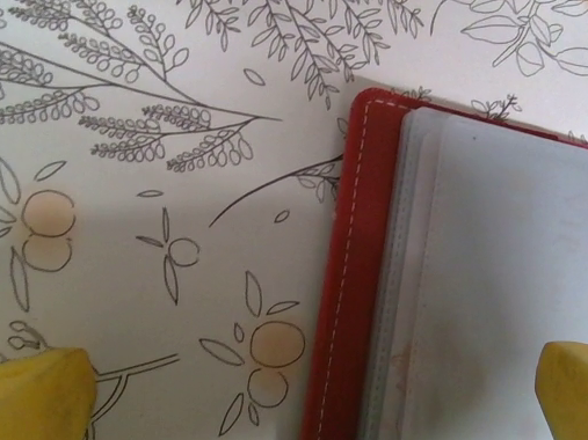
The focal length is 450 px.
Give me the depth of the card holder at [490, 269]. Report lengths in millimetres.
108 mm

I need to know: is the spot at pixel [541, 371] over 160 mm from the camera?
Nope

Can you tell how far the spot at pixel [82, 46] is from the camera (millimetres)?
100 mm

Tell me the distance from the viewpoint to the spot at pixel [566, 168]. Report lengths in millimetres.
112 mm

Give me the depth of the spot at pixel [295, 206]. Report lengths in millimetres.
108 mm

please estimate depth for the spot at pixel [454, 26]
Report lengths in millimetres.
117 mm

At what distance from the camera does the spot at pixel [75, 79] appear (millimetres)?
99 mm

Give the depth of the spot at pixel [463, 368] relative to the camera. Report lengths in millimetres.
106 mm

